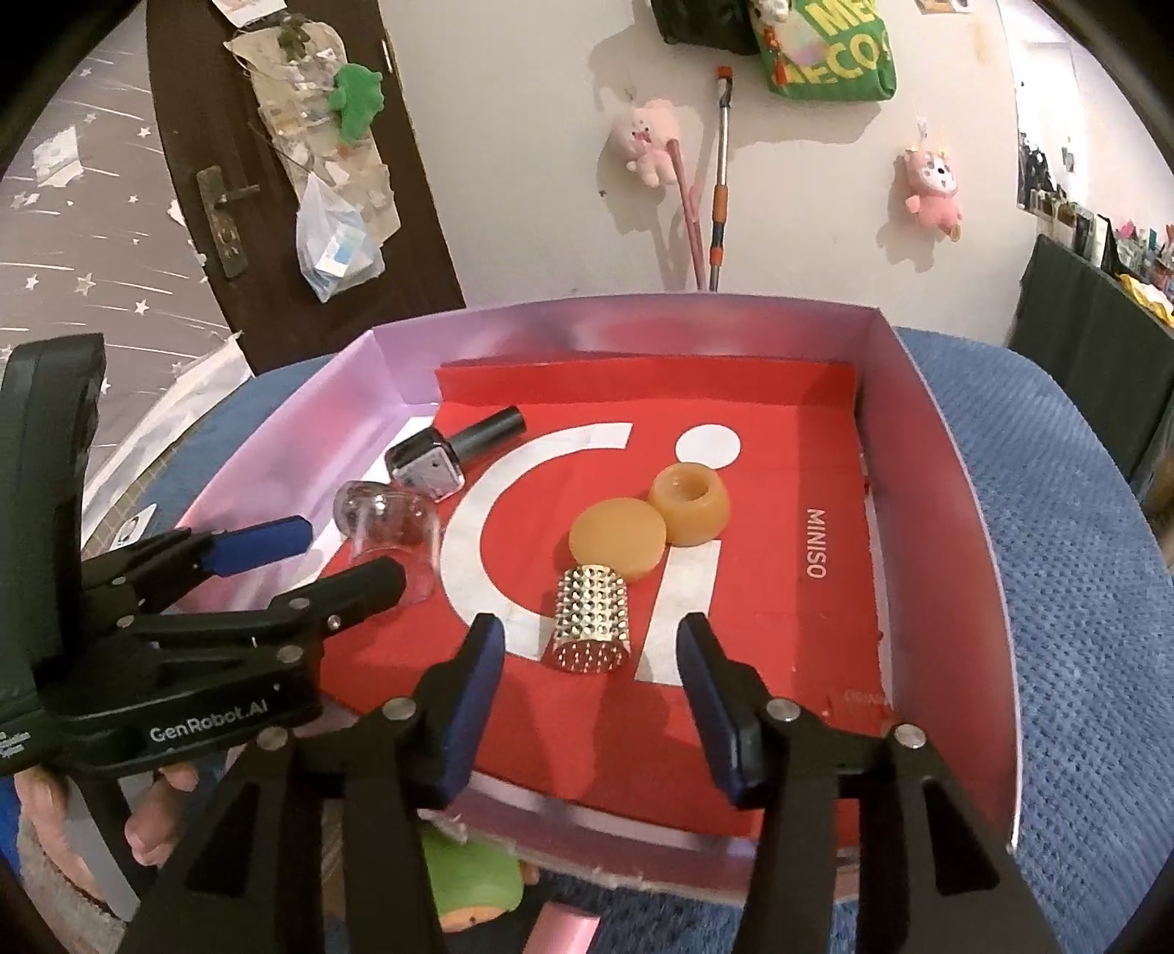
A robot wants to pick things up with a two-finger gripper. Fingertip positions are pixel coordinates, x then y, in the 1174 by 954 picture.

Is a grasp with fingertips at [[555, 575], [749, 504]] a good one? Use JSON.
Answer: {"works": true}

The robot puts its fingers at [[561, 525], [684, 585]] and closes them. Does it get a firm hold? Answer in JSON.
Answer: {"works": true}

